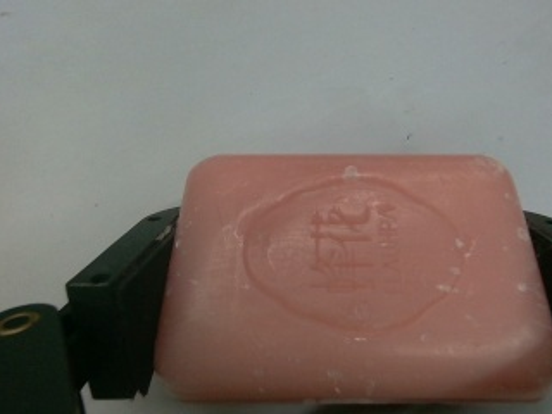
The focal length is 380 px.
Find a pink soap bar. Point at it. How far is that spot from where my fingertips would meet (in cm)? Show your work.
Where the fingertips would meet: at (340, 232), depth ≈ 11.4 cm
Pink soap bar: at (356, 292), depth ≈ 7.0 cm
Forward = object depth - fingertip depth = 7.0 - 11.4 = -4.4 cm
Right of the fingertips ≈ -0.1 cm
Down from the fingertips ≈ 0.8 cm
Straight-line distance = sqrt(forward^2 + right^2 + down^2) = sqrt((-4.4)^2 + (-0.1)^2 + 0.8^2) = 4.5 cm
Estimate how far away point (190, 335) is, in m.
0.068
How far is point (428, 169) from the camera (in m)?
0.081
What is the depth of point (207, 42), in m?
0.143
